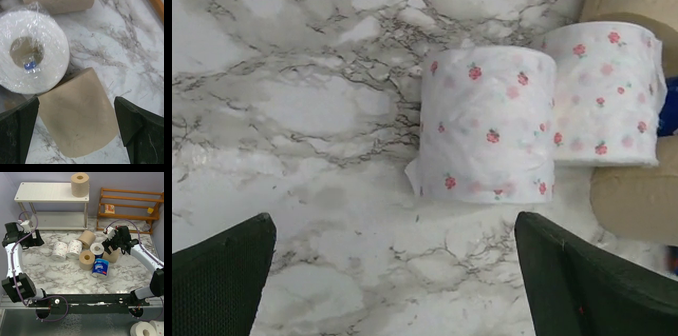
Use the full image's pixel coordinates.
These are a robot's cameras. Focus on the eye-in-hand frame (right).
The pink-dotted roll at (488, 123), left or right of the fingertips, and how much?
(a) 2.4 in left (b) 2.4 in right
b
How far forward of the tool tip is the pink-dotted roll at (488, 123), along the tool axis?
(a) 2.9 in (b) 9.4 in (c) 16.7 in (d) 5.2 in
d
